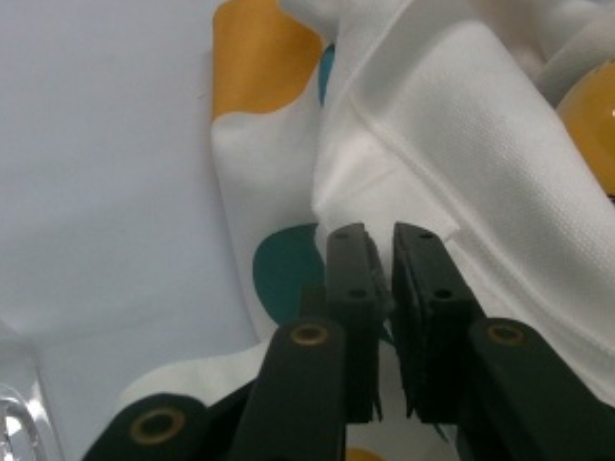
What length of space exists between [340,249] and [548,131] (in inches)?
2.01

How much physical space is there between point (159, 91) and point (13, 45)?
64mm

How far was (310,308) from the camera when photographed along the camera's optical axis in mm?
87

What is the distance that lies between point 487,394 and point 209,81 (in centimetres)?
21.2

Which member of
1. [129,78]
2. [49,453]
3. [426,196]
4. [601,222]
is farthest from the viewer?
[129,78]

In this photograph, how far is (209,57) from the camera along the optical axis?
24.0 centimetres

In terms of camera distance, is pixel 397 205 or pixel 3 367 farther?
pixel 3 367

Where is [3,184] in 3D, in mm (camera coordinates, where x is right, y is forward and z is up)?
(-120, 188, 18)

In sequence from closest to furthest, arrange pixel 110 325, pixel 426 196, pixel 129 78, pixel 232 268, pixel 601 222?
pixel 601 222, pixel 426 196, pixel 110 325, pixel 232 268, pixel 129 78

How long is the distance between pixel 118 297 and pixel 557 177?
0.519 ft

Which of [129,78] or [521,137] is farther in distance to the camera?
[129,78]

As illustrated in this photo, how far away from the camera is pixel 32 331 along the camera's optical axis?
0.555 ft

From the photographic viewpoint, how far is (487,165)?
0.100 meters

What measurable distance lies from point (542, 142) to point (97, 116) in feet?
0.615

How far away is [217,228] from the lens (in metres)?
0.204

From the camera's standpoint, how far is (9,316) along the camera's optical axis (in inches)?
6.67

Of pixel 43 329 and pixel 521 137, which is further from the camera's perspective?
pixel 43 329

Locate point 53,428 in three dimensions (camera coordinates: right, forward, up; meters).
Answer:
(-0.086, 0.159, -0.067)

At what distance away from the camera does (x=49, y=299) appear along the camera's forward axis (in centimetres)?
17.5

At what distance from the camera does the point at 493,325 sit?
0.071 metres

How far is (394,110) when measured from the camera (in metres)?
0.128

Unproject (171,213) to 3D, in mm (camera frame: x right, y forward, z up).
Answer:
(-58, 201, 7)

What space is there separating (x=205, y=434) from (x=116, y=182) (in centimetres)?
16.5
